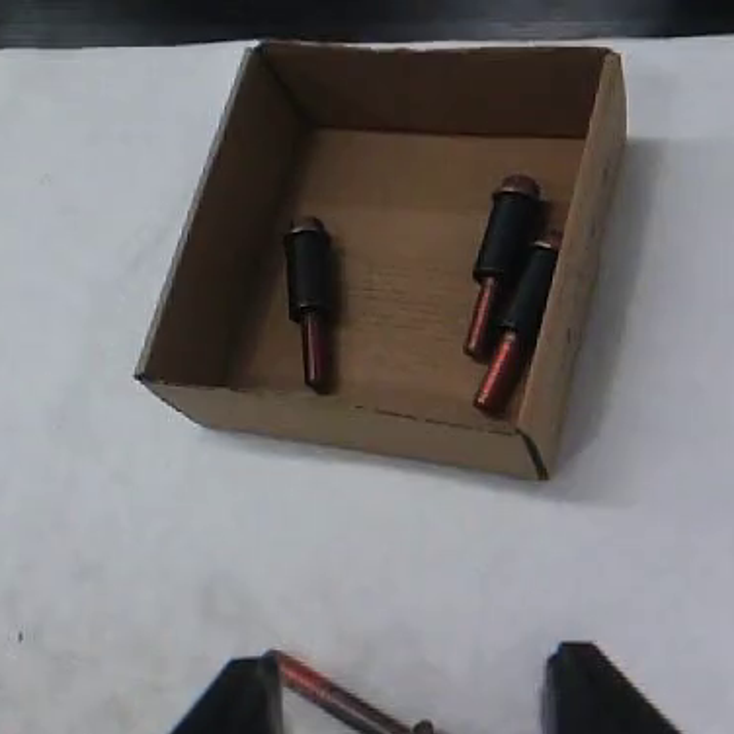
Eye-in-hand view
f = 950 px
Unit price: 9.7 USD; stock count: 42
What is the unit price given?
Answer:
9.7 USD
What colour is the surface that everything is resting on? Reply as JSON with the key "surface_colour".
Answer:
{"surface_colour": "white"}
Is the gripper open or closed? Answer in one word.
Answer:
Open
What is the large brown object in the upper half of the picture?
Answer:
An open cardboard box
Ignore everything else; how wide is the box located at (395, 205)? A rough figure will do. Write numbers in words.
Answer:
Fifteen centimetres.
